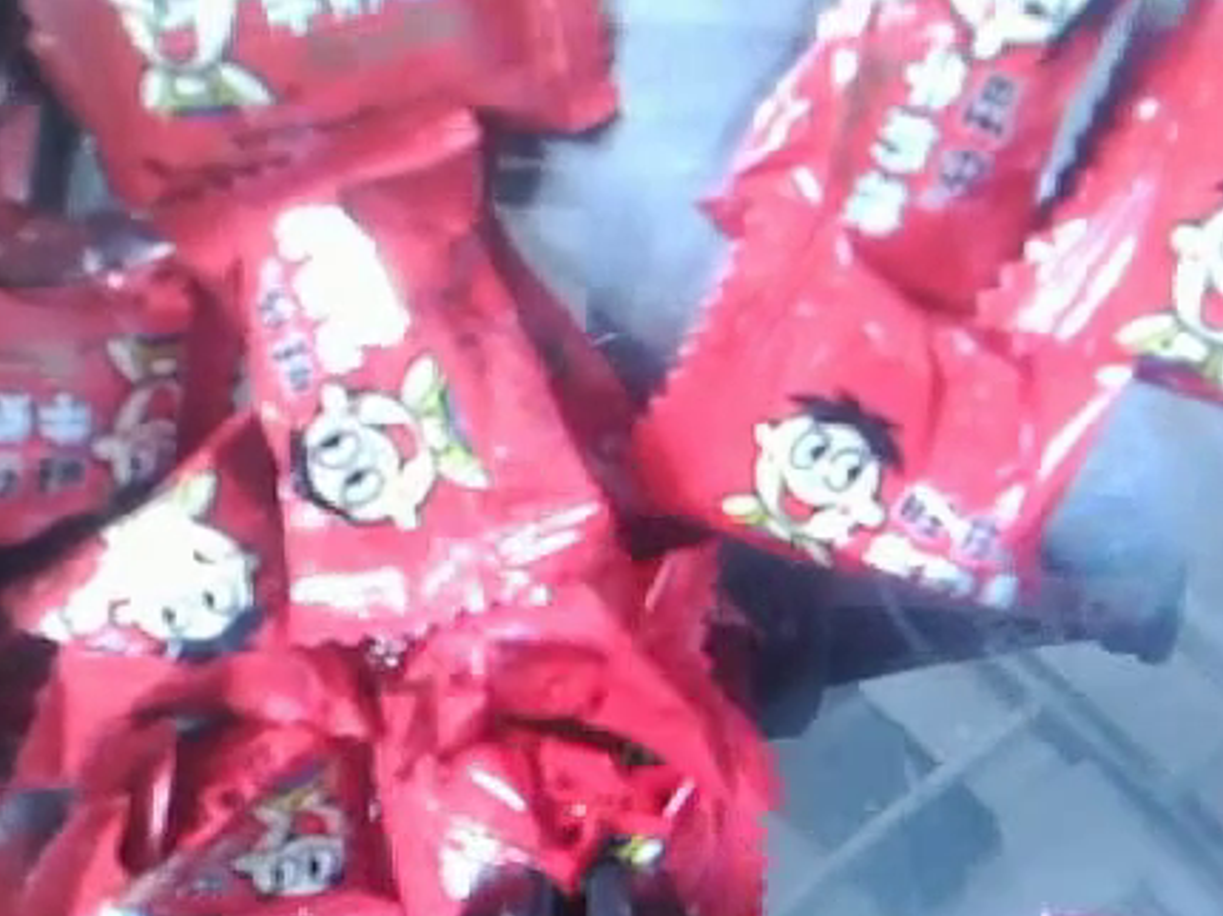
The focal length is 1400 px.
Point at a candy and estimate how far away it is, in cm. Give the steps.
Location: (911, 126)
Edge pixels: (815, 44), (1050, 154)
Size in pixels = sqrt((1050 - 815)^2 + (154 - 44)^2) = 259 px
Actual size ≈ 2.0 cm
Depth = focal length * actual size / size in pixels = 1400 * 2.0 / 259 = 10.8 cm
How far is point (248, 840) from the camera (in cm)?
12.6
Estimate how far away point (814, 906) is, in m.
0.15
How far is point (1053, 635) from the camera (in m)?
0.13
